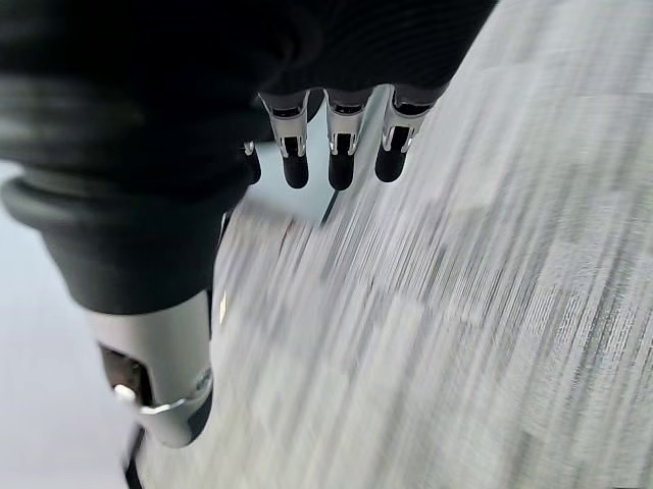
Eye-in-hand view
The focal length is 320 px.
Operator: How much distance lies between pixel (309, 224) and pixel (360, 214), point to point in cm?
Robot: 18.2 cm
Operator: Is pixel (589, 154) farther from the camera than pixel (379, 60)?
Robot: yes
Operator: Find the distance between pixel (309, 224) and the camera. (Unit: cm)
Robot: Looks like 96.6 cm.
Operator: Please tell me the depth of pixel (360, 214) as seen from the camera. (Unit: cm)
Robot: Estimated at 84.5 cm.
Operator: Straight-line distance, pixel (589, 154) to pixel (345, 184) in cm?
Robot: Around 58.0 cm, point to point.
Operator: What is the distance between the camera and pixel (610, 399) in cm?
Robot: I'd estimate 44.9 cm.
Operator: Of pixel (539, 458) and pixel (345, 184), which is a longer way from the camera?
Robot: Pixel (539, 458) is further.
